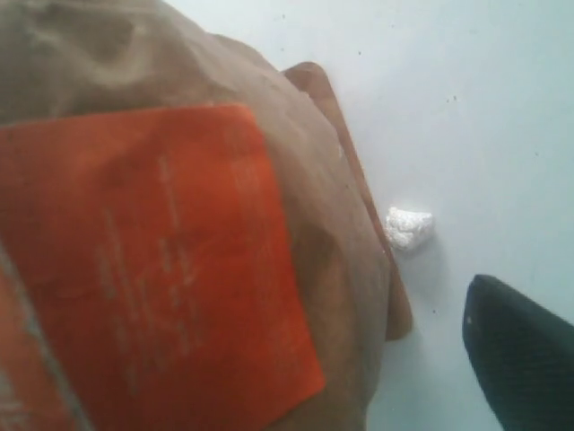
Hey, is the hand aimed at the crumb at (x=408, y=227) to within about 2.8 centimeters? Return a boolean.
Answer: False
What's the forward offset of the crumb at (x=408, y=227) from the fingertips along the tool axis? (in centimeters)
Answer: 6.1 centimeters
